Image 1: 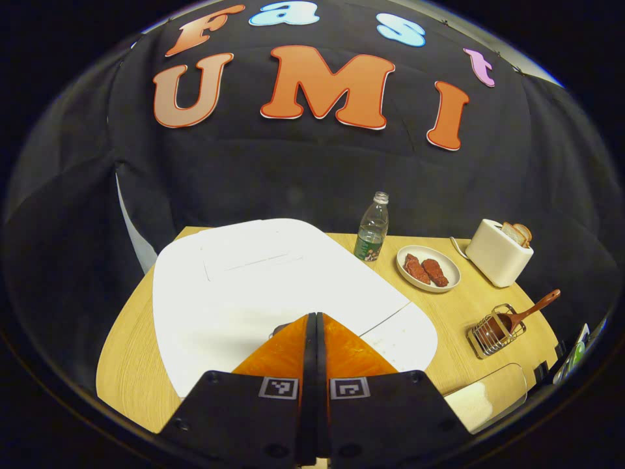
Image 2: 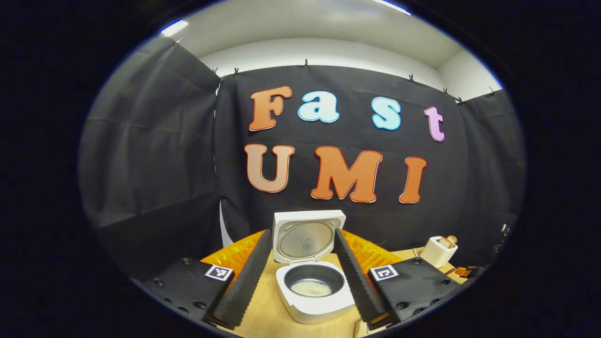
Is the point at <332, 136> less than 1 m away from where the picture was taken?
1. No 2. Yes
2
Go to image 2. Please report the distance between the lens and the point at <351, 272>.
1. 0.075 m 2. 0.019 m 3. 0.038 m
1
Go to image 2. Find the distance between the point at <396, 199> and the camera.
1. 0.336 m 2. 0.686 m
2
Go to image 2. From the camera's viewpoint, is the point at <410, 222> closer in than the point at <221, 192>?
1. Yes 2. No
1
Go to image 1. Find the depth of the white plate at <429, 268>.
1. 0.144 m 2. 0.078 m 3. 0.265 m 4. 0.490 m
4
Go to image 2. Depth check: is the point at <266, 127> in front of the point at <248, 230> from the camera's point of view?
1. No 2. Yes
2
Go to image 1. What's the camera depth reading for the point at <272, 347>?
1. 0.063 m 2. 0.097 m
2
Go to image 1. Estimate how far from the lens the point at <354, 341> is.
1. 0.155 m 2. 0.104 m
2
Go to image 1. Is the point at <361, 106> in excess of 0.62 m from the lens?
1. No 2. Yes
1
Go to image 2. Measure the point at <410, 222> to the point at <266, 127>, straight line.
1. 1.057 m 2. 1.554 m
1
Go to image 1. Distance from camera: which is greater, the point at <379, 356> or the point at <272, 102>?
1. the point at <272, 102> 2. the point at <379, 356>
1
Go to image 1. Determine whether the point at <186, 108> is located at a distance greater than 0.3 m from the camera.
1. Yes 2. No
1
